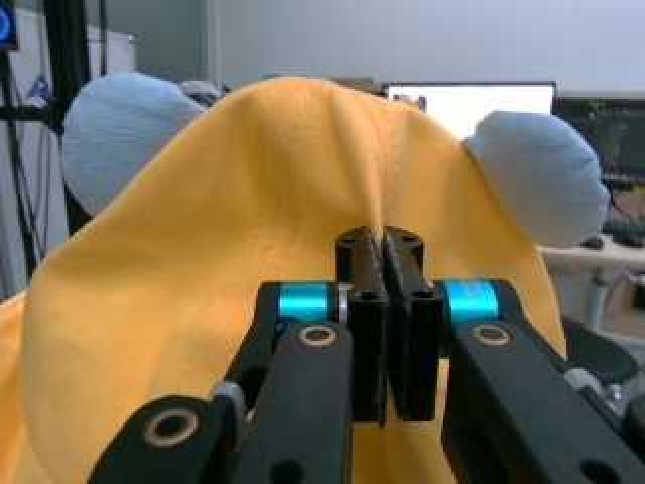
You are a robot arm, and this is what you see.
Work out how far the surface at 351,81 is from the camera's viewpoint. (in metres) Leave out the unit.
3.01
What depth would a depth sensor at the camera report for the surface at 184,224 in metres? Leave out the unit.
0.16
1 m: is the surface at 541,69 farther than that from the camera? Reply YES or NO.
YES.
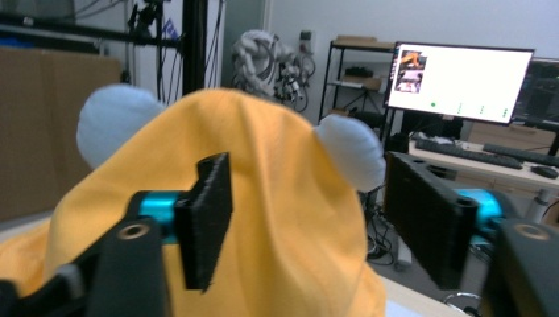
Work out how far the surface at 106,173 is from the camera's viewpoint. (in metres) Leave out the unit.
0.13
What depth would a depth sensor at the camera report for the surface at 390,46 in metres? Leave out the unit.
2.75
0.097 m: is the surface at 369,145 farther than that from the camera? Reply YES or NO.
YES.
